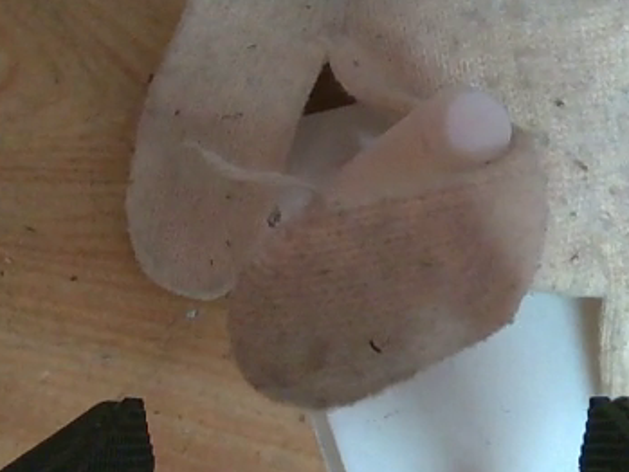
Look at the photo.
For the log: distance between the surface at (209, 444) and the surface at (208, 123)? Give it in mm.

68

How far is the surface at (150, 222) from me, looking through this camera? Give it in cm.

15.1

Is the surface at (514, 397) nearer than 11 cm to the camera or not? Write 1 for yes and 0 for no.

0

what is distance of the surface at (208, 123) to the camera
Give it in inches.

5.5

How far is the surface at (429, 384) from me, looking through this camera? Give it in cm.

15.0

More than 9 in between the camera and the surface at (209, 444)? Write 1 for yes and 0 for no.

0

